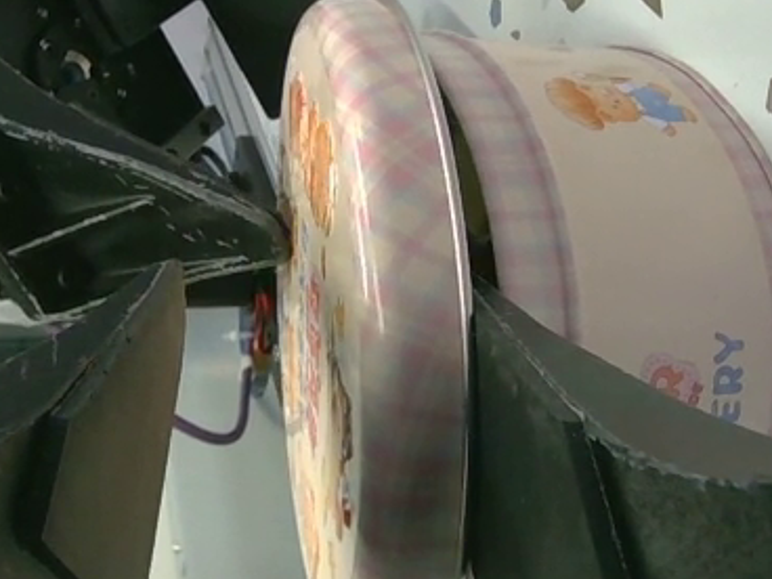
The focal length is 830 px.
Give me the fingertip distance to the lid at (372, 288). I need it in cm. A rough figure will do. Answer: 3 cm
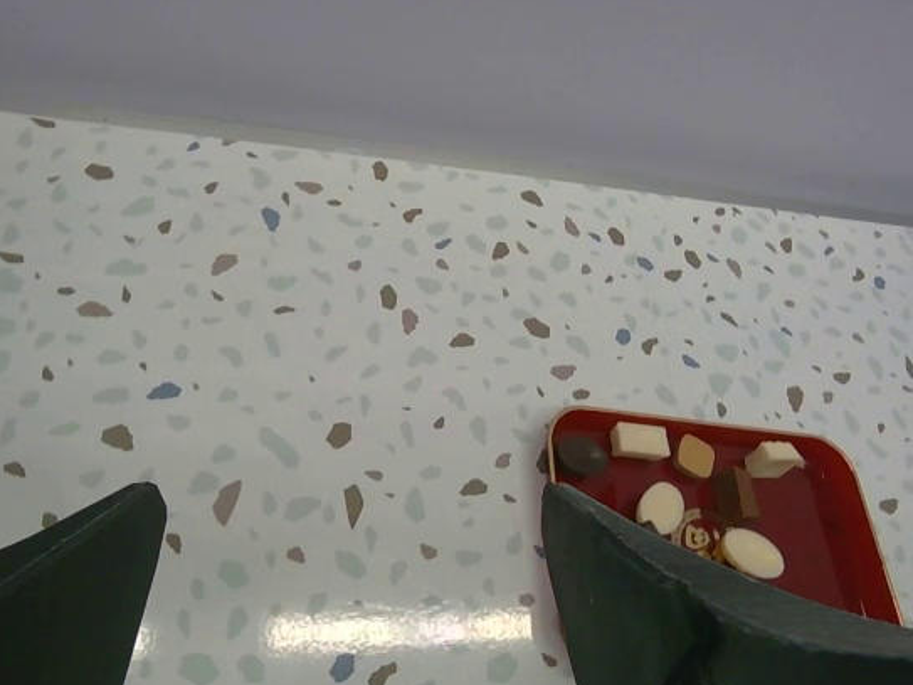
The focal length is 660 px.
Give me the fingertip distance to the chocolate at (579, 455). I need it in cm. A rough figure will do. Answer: 30 cm
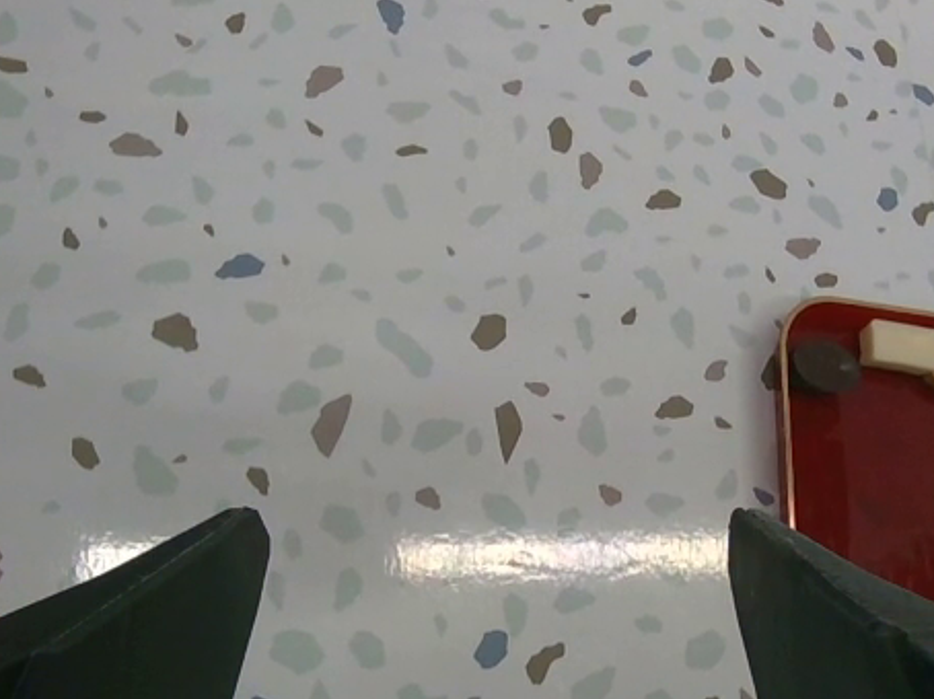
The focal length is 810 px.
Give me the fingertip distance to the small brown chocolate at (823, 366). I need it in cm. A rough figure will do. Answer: 27 cm
